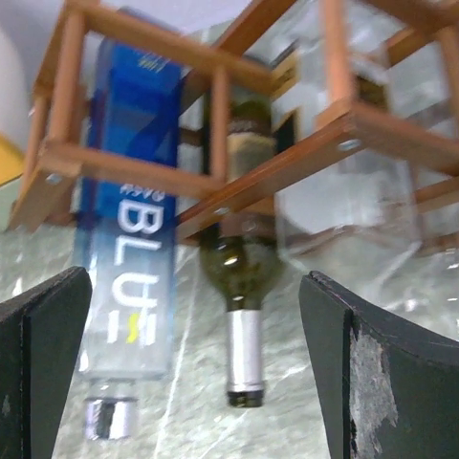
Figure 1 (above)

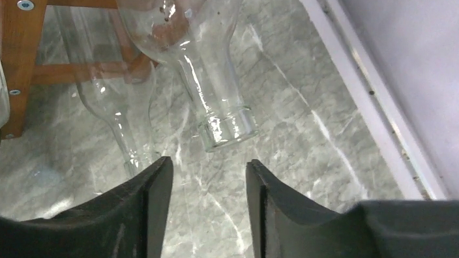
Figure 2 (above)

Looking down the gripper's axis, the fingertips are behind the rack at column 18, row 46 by 7 cm.
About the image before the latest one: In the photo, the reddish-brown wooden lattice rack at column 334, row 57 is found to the right of the gripper.
